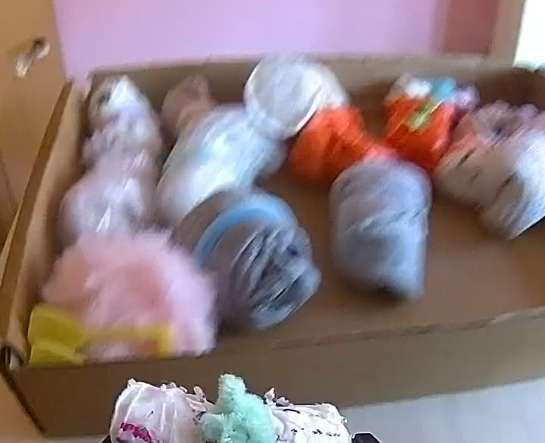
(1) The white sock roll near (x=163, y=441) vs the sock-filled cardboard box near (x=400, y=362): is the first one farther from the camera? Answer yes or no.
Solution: no
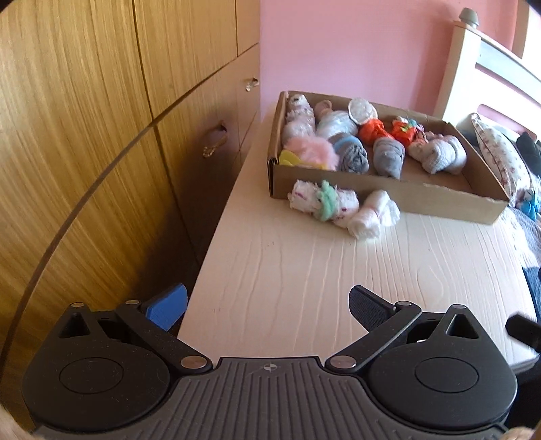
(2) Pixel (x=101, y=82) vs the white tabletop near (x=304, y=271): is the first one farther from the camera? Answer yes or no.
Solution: no
